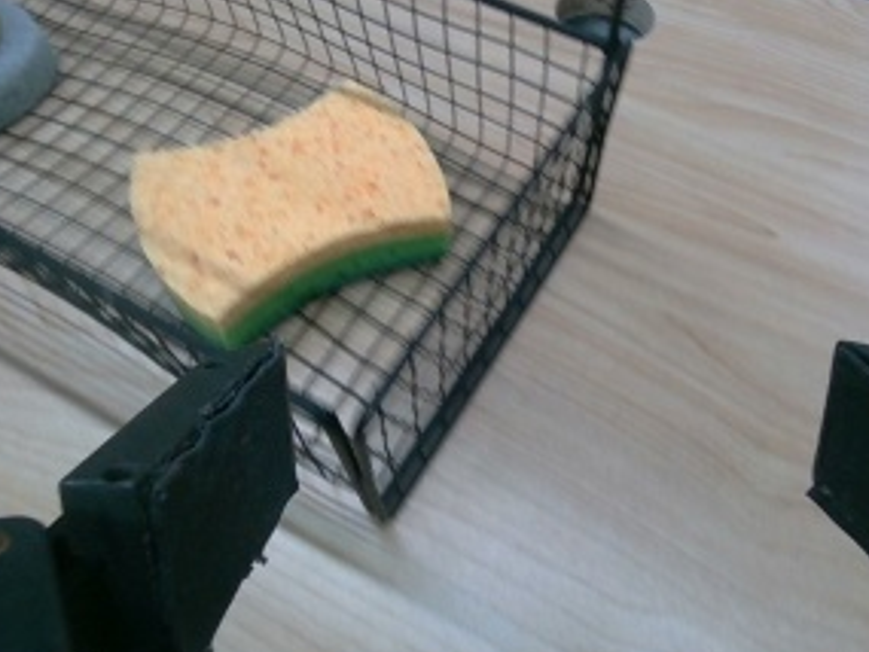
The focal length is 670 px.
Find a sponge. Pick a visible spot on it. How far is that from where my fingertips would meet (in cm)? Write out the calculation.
Where the fingertips would meet: pixel (551, 370), depth: about 11.2 cm
Sponge: pixel (282, 211), depth: about 21.6 cm
Ahead = object depth - fingertip depth = 21.6 - 11.2 = 10.4 cm
Right of the fingertips: about -8.0 cm
Down from the fingertips: about -4.6 cm
Straight-line distance = sqrt(ahead^2 + right^2 + down^2) = sqrt(10.4^2 + (-8.0)^2 + (-4.6)^2) = 13.9 cm
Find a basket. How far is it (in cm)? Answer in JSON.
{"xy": [202, 50], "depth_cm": 29.7}
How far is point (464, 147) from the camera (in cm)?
27.4
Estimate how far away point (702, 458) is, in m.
0.209
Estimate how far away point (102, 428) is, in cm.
20.7
